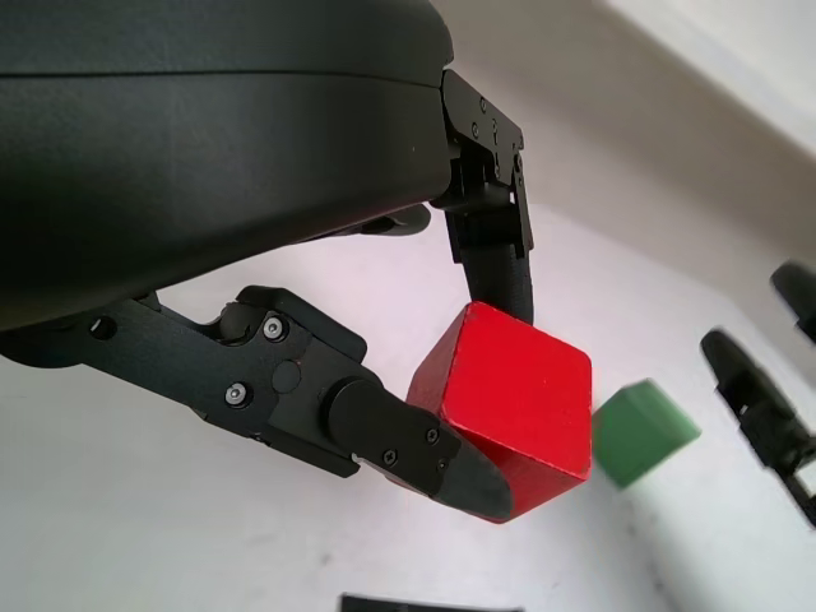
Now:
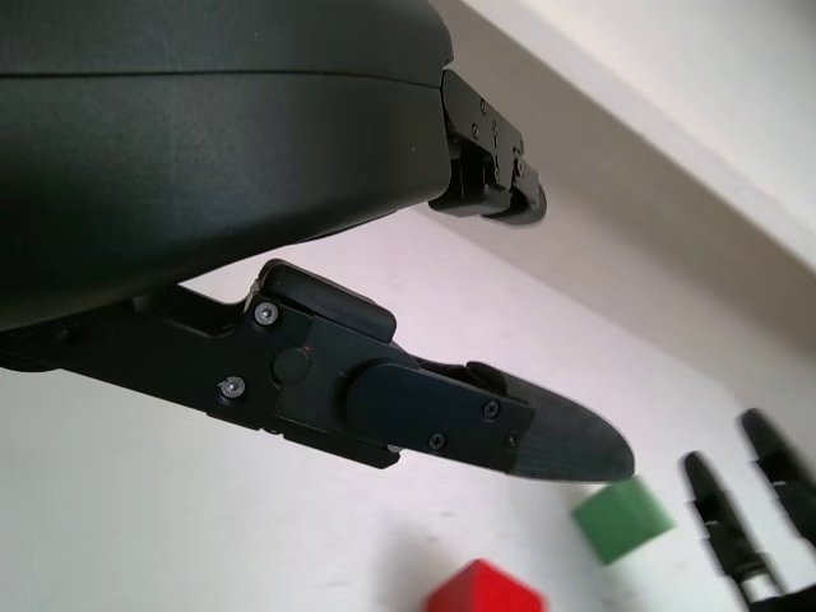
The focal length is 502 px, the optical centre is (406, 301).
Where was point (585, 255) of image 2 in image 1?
[564, 138]
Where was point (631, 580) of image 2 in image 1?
[655, 501]
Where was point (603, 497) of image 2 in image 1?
[616, 408]
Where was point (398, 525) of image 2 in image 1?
hidden
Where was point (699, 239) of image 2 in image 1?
[696, 102]
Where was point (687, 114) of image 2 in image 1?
out of view
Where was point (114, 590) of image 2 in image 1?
out of view
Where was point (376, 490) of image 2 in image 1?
hidden
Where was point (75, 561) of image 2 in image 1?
out of view
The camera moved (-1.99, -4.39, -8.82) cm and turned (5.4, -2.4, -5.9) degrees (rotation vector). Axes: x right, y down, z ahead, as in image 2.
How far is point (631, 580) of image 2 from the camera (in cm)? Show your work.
In image 1: (655, 501)
Lens distortion: small
Corrected for the turn = (655, 501) rotated by (-5.4, 2.4, 5.9) degrees = (668, 591)
Parallax in x = 668 - 631 = 37 px
Pixels from centre = 668 - 406 = 262 px
Depth = (focal length × move right - pixels from centre × move ahead) / parallax = (502 × (-1.99) - 262 × (-8.82)) / 37 = (-998.98 - (-2310.84)) / 37 = 1311.86 / 37 = 35.5 cm
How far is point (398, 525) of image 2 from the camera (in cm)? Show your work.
In image 1: hidden, so can't triangulate
Depth by eye ≈ 28.4 cm
